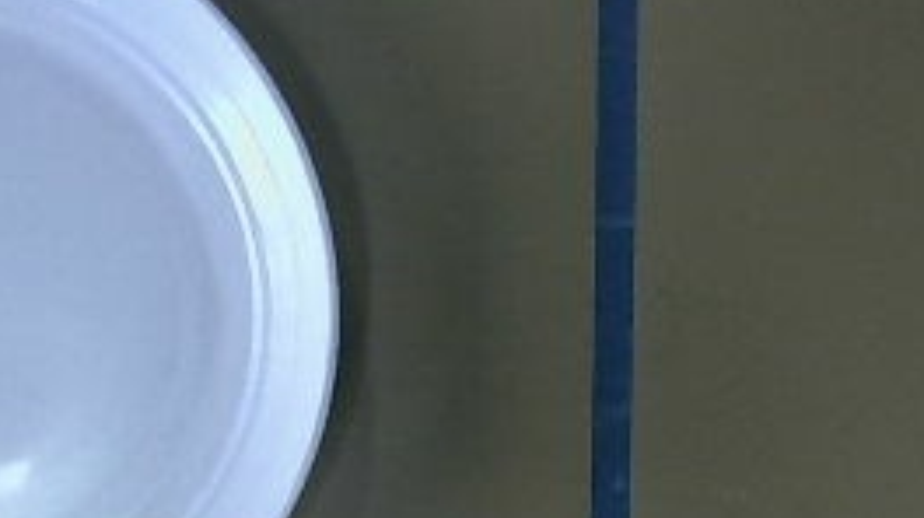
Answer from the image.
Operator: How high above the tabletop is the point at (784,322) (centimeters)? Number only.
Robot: 0.0
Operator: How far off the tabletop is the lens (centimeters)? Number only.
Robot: 40.6
